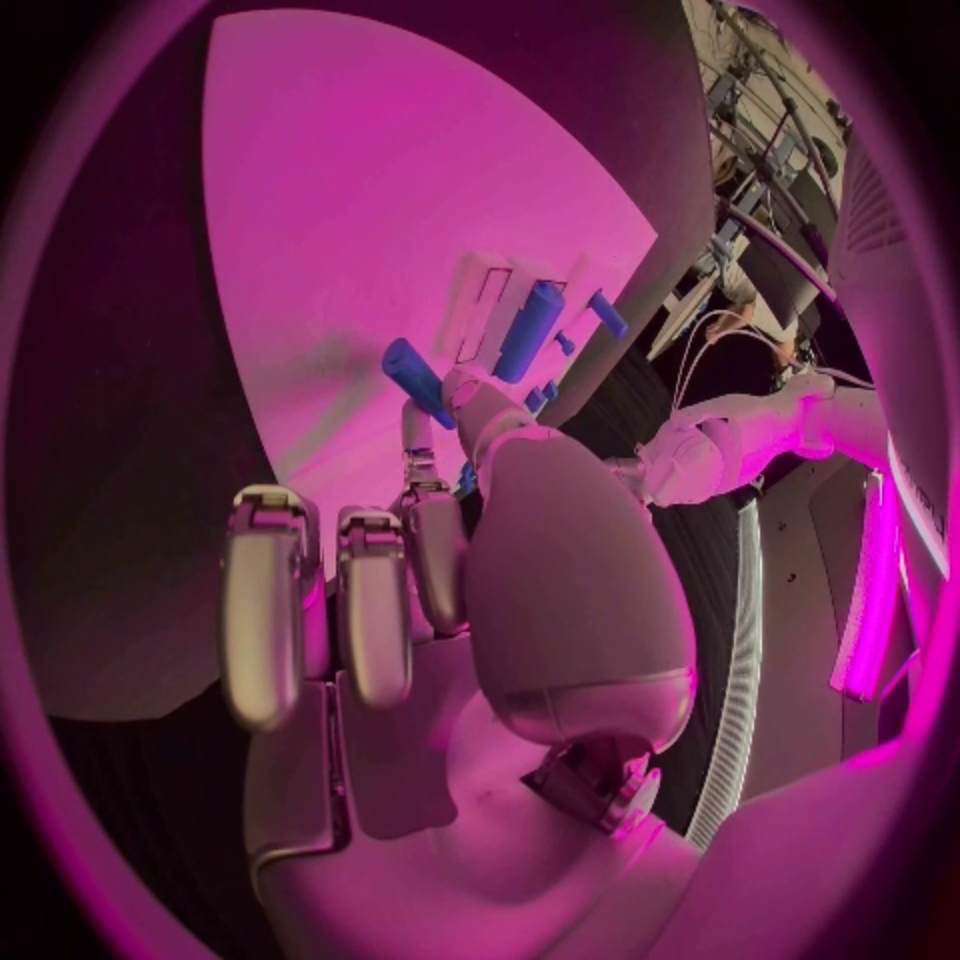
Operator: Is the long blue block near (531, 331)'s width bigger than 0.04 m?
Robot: no
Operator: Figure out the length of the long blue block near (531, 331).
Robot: 0.065 m
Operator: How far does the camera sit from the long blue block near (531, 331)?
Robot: 0.161 m
